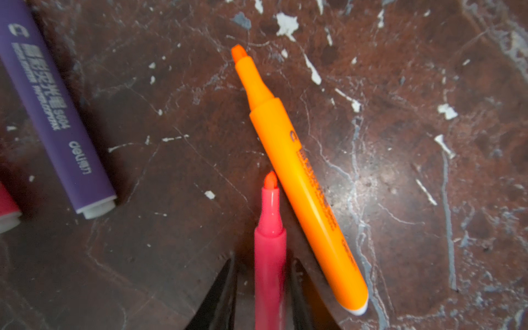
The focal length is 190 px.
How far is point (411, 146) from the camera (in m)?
0.087
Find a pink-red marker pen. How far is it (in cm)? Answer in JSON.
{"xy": [270, 231], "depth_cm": 7.9}
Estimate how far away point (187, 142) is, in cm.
9.2
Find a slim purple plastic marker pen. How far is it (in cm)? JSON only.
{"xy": [79, 188], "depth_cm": 8.5}
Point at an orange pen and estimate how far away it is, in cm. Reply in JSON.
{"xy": [277, 135], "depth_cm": 7.8}
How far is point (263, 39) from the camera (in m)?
0.085
